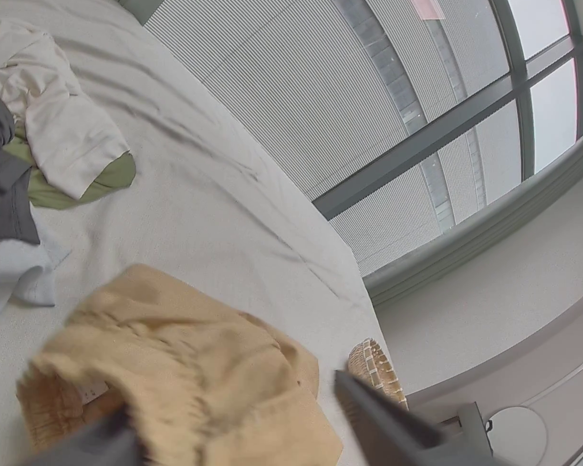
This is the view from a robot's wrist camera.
- Tell me how far into the scene the point at x=112, y=50 sits, measured from the camera.
- 15.8 in
- What distance separates the point at x=371, y=290 from the camera?
- 73.0 in
- Distance, the point at x=400, y=202 to the point at x=112, y=50?
- 62.9 in
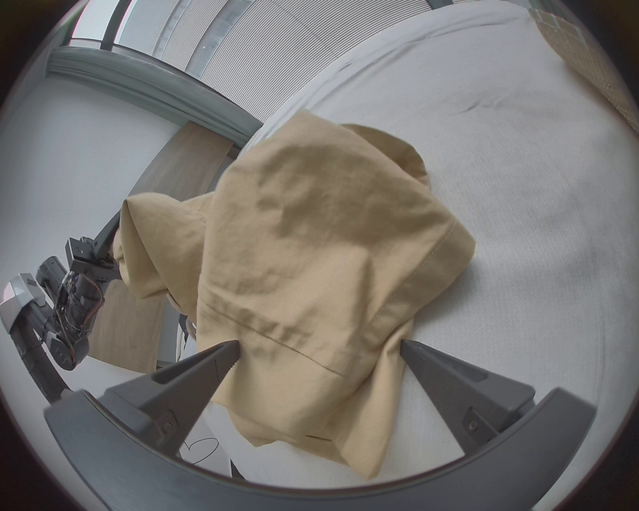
- Tell me how far into the scene the point at x=427, y=152 sits, measured from the camera.
- 4.6 in
- What distance separates the point at x=374, y=255 from the camera?
- 3.3 in
- Distance, the point at x=342, y=244 to the point at x=447, y=298?
- 2.8 in
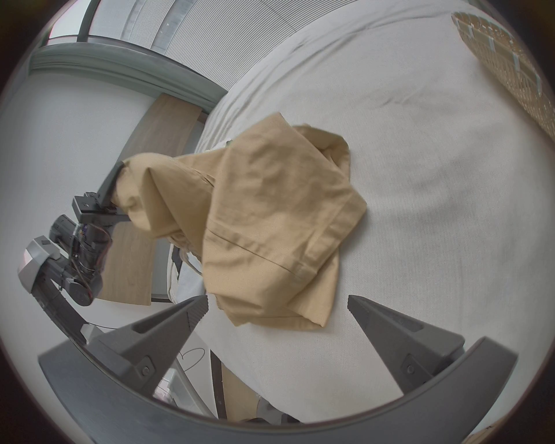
- Tell me how far into the scene the point at x=293, y=202 sits, measured from the camera.
- 5.8 in
- What distance separates the point at x=303, y=103 from the camera?
- 9.7 in
- Distance, the point at x=293, y=202 to the point at x=307, y=163?
- 1.6 in
